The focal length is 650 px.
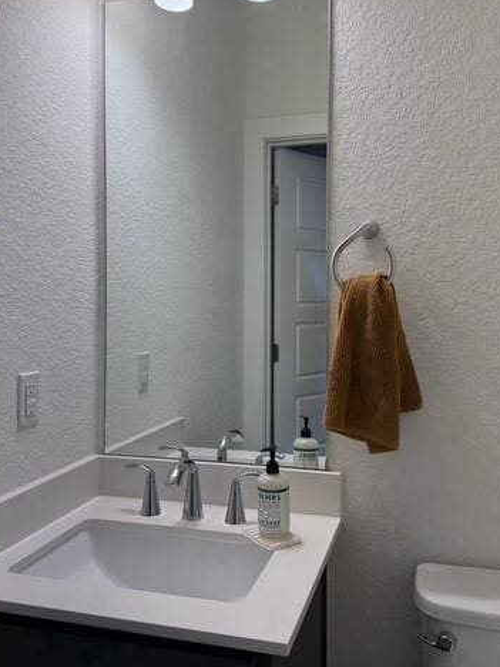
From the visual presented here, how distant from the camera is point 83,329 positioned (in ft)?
5.32

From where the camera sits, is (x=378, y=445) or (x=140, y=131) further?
(x=140, y=131)

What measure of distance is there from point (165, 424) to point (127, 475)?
0.52ft

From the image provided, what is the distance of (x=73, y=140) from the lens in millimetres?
1554

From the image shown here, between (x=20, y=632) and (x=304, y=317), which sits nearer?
(x=20, y=632)

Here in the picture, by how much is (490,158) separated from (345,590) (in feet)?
3.43

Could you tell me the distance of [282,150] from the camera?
5.09 ft

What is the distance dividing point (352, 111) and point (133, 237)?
24.9 inches

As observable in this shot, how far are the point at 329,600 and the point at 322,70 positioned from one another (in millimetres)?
1252

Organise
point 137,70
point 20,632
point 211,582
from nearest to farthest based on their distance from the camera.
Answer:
1. point 20,632
2. point 211,582
3. point 137,70

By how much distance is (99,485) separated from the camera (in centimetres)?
169

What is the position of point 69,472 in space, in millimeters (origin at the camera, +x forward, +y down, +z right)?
(1556, 326, -426)

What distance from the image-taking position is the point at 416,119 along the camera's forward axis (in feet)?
4.74

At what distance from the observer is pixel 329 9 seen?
1.49m

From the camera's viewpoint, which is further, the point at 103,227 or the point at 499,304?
the point at 103,227

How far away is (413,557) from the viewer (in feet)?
4.95

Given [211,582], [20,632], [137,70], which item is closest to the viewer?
[20,632]

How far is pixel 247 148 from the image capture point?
159cm

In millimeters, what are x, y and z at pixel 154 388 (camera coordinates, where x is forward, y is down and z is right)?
(1702, 141, -248)

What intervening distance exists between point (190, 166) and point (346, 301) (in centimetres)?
56

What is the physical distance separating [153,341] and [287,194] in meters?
0.51

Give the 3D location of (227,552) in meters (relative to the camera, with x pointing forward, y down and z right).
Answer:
(1.41, 0.46, -0.05)

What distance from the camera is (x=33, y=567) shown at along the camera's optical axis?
52.6 inches
